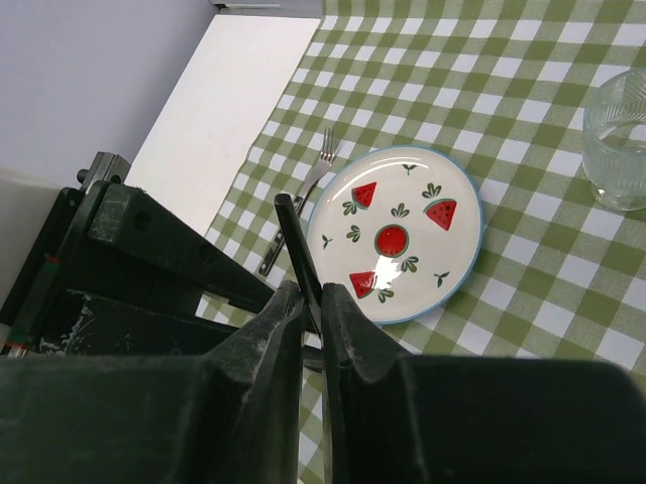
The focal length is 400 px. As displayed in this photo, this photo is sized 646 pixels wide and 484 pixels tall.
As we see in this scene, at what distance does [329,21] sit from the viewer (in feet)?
2.04

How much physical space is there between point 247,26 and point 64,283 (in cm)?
74.5

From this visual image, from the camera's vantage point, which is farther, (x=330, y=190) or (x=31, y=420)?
(x=330, y=190)

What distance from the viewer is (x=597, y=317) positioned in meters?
0.33

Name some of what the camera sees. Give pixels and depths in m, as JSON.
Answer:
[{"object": "plate", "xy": [395, 231], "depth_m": 0.443}, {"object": "fork", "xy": [303, 197], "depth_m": 0.530}]

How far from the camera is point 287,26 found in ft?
2.23

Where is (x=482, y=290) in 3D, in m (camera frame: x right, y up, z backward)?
(0.157, -0.050, -0.381)

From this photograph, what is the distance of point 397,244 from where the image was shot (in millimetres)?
436

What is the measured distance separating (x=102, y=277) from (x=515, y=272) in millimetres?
348

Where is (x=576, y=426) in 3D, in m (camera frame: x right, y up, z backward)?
(0.019, -0.014, -0.030)

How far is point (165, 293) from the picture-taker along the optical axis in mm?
176

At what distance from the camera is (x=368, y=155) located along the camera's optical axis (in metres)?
0.48

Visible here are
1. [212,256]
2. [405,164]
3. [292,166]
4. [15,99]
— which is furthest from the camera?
[15,99]

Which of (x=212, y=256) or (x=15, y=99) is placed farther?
(x=15, y=99)

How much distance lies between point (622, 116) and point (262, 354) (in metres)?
0.34

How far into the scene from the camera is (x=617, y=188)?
305 mm

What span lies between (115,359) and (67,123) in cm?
86.8

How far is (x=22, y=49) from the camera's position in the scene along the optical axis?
0.65 m
